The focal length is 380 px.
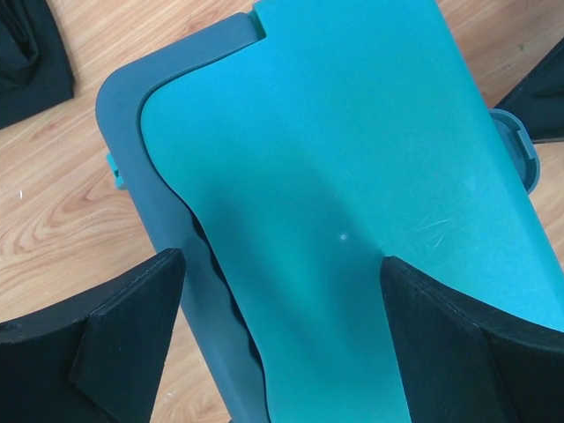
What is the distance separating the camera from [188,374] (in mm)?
313

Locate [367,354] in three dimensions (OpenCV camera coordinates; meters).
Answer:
(0.034, 0.057, 0.151)

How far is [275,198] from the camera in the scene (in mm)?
153

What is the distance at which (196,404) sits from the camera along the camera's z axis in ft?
1.02

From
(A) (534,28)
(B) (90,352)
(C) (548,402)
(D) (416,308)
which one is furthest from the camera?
(A) (534,28)

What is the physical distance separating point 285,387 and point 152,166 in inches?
4.12

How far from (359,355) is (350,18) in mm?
135

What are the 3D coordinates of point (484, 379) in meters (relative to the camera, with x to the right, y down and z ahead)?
(0.039, 0.032, 0.072)

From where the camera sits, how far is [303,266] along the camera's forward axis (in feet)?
0.50

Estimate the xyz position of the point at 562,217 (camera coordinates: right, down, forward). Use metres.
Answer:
(0.222, 0.005, 0.297)

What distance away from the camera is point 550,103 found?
0.657 feet

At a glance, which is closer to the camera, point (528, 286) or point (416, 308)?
point (416, 308)

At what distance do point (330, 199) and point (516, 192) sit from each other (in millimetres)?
75

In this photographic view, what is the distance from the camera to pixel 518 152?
197 mm

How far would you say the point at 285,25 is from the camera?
0.15m

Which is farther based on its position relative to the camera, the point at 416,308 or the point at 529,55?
the point at 529,55

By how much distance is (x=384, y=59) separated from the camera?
15.2cm

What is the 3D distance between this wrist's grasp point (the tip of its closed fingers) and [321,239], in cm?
1.9

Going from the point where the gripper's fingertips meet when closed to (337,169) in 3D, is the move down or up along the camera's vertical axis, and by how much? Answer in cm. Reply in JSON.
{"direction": "up", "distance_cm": 3.7}

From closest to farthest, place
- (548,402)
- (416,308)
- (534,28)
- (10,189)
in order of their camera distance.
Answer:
(548,402) → (416,308) → (534,28) → (10,189)

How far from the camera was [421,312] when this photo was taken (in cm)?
10.5

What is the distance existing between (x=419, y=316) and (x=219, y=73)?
117mm

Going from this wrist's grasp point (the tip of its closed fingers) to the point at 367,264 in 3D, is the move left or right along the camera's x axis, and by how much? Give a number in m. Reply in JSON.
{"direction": "right", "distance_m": 0.034}

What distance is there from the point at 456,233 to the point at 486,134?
0.04 meters

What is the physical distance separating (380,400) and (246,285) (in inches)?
2.79

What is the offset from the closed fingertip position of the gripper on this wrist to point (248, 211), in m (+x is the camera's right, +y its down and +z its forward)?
(-0.013, -0.020, 0.005)
